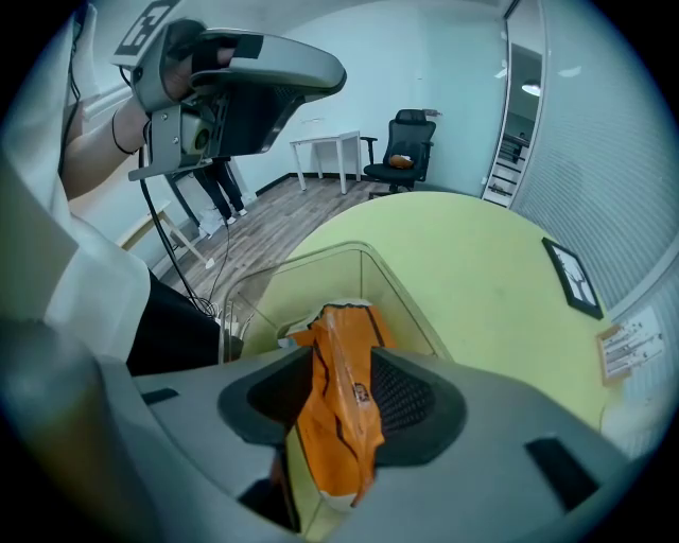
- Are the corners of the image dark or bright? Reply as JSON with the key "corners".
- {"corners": "dark"}
- How far away does the surface at (303, 224) sit from the point where this was shot?
- 171 cm
- Is the surface at (386, 161) or the box at (317, 269) the nearer one?
- the box at (317, 269)
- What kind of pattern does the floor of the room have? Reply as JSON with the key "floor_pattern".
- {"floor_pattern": "wood-grain planks"}
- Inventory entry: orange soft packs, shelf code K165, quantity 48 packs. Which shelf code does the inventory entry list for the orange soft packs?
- Shelf code K165
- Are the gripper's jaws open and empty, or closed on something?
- The gripper is closed on an orange package.
- Which is more close to camera, the surface at (323, 164) or the surface at (388, 237)?
- the surface at (388, 237)
